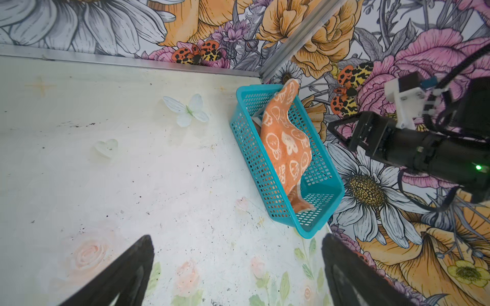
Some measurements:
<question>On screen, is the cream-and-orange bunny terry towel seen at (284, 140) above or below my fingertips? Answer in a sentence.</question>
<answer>The cream-and-orange bunny terry towel seen at (284, 140) appears above the fingertips in the photo.</answer>
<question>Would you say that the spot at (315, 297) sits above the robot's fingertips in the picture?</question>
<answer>No.</answer>
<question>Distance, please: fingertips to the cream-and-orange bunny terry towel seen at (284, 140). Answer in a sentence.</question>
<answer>The gap between the jaw tips and the cream-and-orange bunny terry towel seen at (284, 140) is about 391 mm.</answer>
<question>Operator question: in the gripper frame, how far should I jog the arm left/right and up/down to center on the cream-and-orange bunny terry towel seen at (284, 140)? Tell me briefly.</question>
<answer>Go 128 mm to the right and 103 mm down.</answer>
